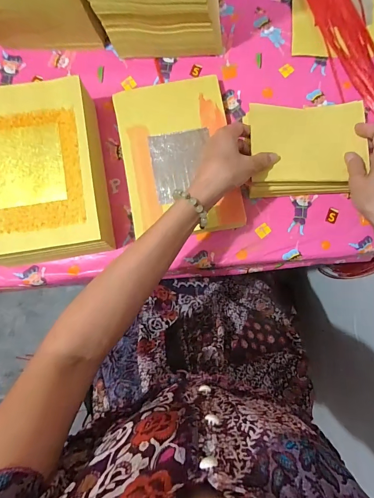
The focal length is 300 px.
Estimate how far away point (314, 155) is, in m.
0.400
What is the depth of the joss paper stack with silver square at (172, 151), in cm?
45.5
